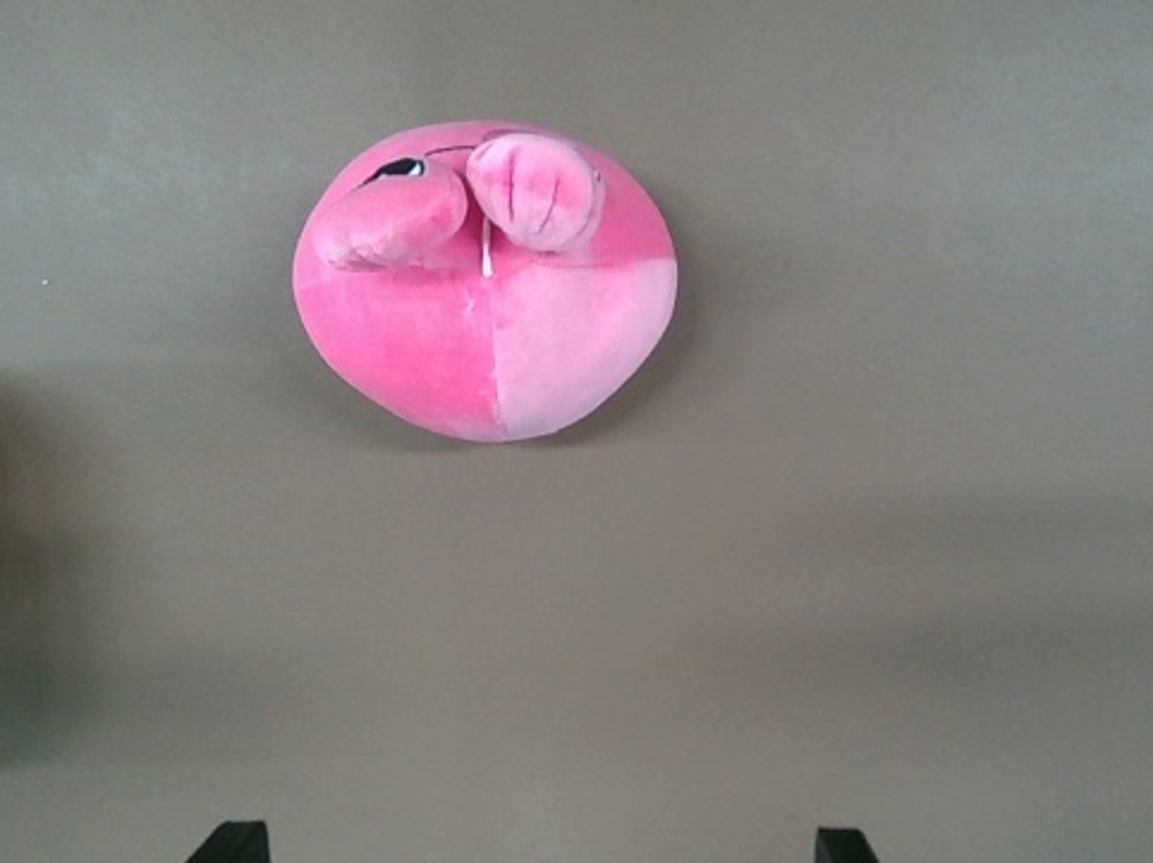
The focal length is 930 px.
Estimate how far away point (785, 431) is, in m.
0.55
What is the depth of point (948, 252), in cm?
52.8
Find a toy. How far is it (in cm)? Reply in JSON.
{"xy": [489, 266], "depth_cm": 38.9}
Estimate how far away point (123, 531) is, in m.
0.56
